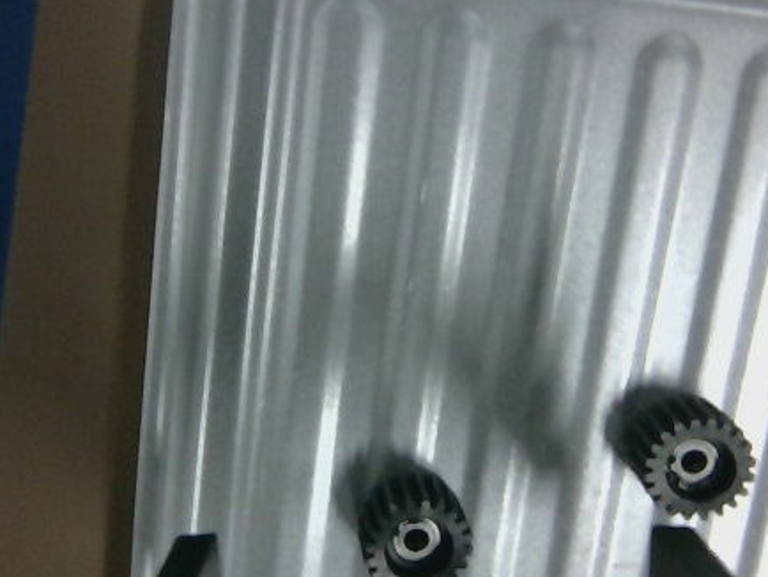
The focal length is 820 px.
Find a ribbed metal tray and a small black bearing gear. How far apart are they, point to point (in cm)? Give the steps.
Ribbed metal tray: pixel (540, 130), depth ≈ 15.5 cm
Small black bearing gear: pixel (414, 535), depth ≈ 16.2 cm
Offset across the image ≈ 8.3 cm
Depth offset = 16.2 − 15.5 = 0.7 cm
Total distance = √(offset across the image² + depth offset²) = √(8.3² + 0.7²) = 8.3 cm
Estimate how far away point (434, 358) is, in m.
0.163
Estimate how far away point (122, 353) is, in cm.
16.2
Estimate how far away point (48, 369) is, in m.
0.163
